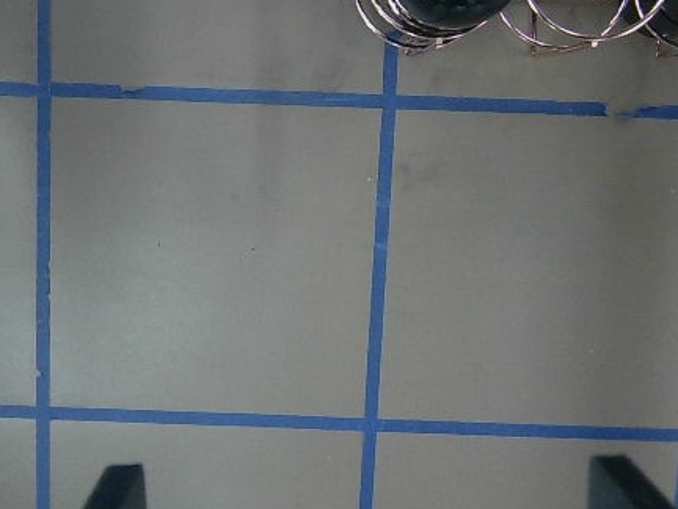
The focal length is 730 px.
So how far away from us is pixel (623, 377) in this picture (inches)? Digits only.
22.0
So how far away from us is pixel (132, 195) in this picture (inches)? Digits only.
20.5
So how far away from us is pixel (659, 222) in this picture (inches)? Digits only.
21.1
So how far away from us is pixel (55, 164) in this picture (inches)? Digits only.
20.2
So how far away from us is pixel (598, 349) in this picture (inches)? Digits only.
21.8
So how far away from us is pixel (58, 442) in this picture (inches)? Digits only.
21.8
